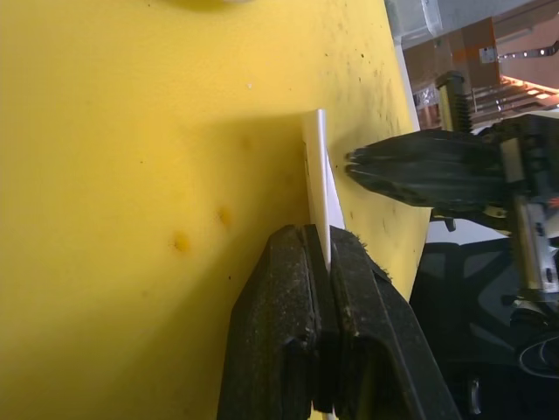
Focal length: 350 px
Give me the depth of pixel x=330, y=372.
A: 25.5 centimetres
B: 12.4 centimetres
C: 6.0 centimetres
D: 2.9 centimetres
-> C
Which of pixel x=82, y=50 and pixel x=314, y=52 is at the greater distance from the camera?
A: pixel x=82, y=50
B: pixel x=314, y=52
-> B
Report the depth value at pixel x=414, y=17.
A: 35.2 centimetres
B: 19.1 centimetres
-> A
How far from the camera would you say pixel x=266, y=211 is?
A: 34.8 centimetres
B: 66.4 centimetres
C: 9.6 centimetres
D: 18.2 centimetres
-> C
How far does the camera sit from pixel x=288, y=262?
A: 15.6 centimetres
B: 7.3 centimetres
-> B
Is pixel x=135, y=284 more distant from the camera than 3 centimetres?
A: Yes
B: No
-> A
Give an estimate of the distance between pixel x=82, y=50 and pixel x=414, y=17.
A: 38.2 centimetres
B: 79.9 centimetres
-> A
